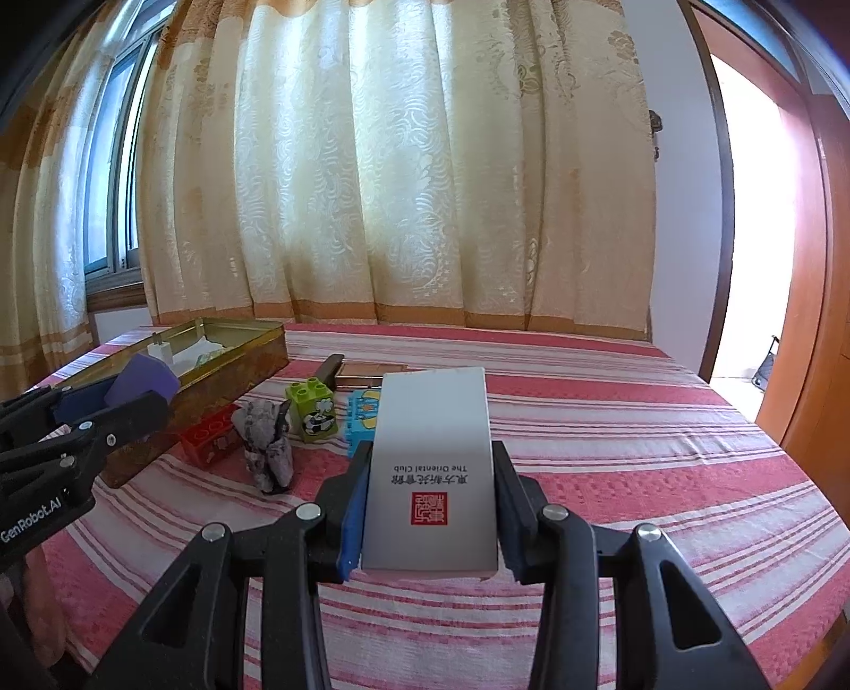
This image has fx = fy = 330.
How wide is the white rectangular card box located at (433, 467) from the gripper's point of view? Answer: 39 mm
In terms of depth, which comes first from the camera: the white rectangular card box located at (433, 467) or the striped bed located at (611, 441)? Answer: the white rectangular card box
